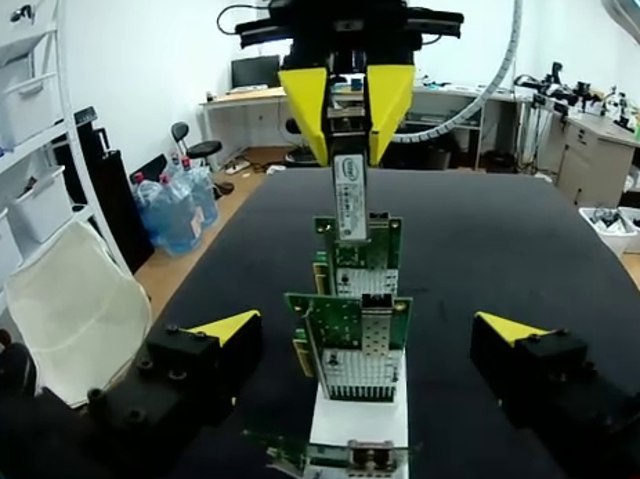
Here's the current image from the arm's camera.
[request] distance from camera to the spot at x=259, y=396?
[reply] Approx. 24.6 cm
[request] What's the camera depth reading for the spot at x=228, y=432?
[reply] Approx. 21.4 cm
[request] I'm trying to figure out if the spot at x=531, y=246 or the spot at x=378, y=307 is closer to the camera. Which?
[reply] The spot at x=378, y=307
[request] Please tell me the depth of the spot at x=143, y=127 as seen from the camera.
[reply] Approx. 186.0 cm
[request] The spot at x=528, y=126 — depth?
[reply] Approx. 192.7 cm
